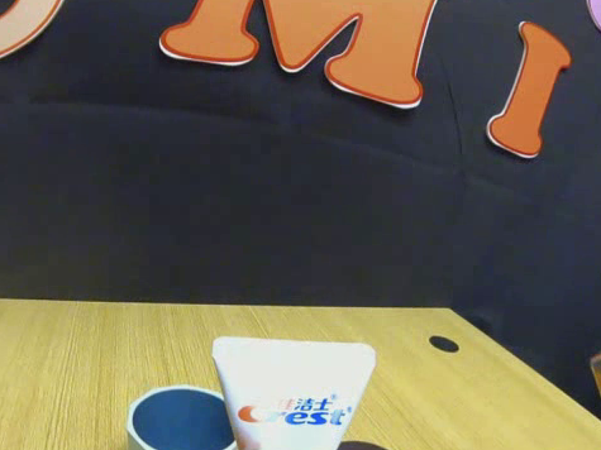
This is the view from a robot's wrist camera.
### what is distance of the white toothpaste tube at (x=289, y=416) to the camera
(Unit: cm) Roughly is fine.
10 cm

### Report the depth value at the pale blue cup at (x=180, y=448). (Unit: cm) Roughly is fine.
26 cm

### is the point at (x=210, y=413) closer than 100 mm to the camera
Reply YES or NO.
NO

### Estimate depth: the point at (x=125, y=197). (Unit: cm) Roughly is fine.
49 cm

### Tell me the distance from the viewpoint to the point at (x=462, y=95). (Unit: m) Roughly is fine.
0.57 m

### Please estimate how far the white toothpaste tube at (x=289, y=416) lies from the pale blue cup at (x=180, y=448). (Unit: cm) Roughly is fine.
23 cm

